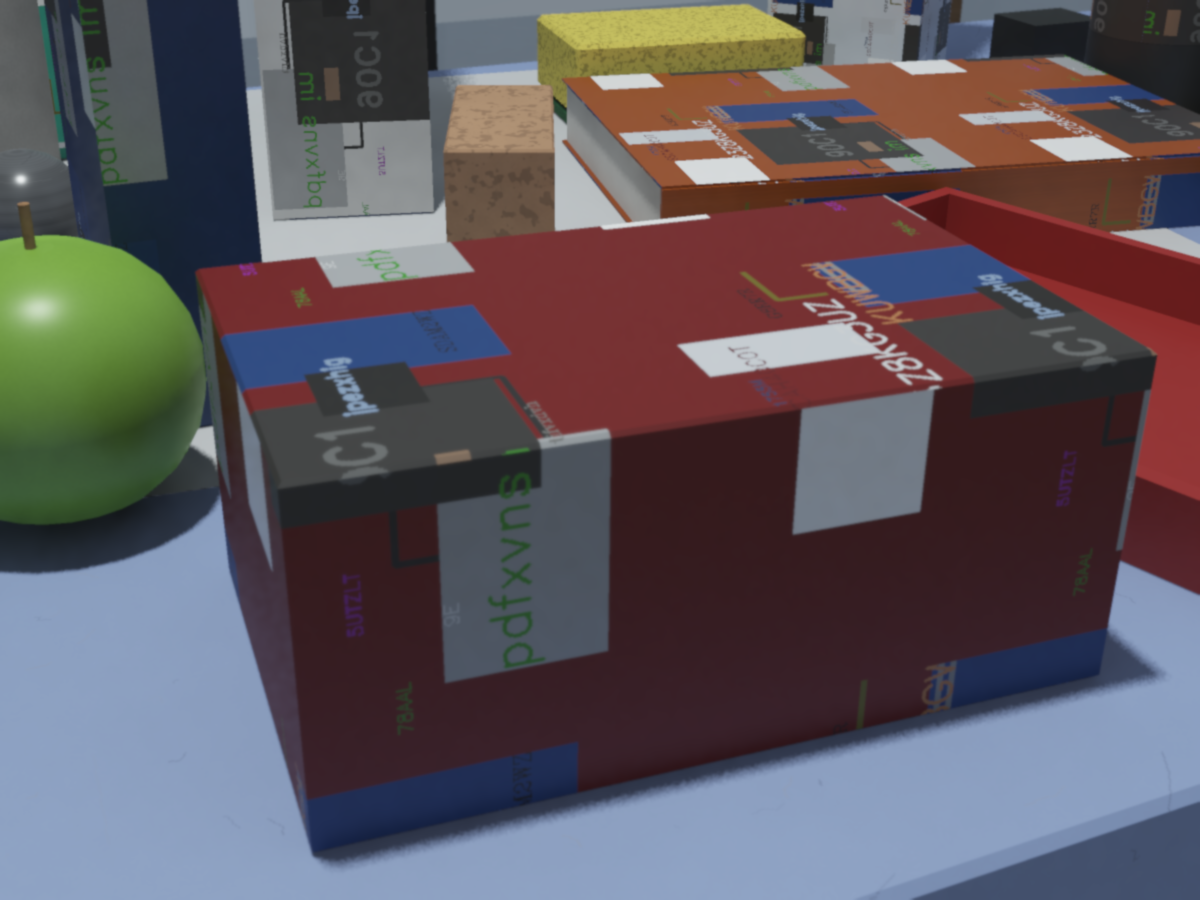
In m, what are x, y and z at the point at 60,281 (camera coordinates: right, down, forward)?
(-0.116, -0.036, 0.335)

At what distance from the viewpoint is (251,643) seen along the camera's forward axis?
1.040 ft

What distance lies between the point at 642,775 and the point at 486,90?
292 mm

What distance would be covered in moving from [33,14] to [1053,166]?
35.3cm

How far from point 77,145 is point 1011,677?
27.6 centimetres

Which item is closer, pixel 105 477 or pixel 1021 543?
pixel 1021 543

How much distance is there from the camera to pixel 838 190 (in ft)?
1.73

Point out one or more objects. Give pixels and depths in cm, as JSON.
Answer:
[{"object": "book", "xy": [889, 139], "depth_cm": 56.8}]

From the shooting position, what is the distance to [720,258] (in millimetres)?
322

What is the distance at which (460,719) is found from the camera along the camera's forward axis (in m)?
0.26

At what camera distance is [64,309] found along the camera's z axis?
331mm

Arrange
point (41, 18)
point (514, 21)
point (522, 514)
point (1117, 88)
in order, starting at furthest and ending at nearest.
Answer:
1. point (514, 21)
2. point (1117, 88)
3. point (41, 18)
4. point (522, 514)

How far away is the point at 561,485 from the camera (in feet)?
0.82

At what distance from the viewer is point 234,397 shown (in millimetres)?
274

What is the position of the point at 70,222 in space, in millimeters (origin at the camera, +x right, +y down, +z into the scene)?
(-169, -73, 499)

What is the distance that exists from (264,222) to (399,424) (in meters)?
0.33

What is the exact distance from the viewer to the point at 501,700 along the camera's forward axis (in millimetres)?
263

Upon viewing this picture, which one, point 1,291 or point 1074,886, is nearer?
point 1074,886
